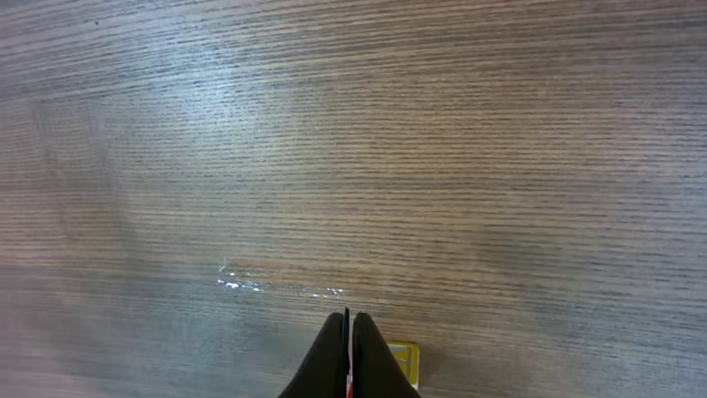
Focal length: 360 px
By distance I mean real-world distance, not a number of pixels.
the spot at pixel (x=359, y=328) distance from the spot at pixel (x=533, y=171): 113 mm.
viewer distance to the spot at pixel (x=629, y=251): 153 mm.
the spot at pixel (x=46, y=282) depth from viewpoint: 231 mm.
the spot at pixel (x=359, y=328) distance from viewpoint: 80 mm.
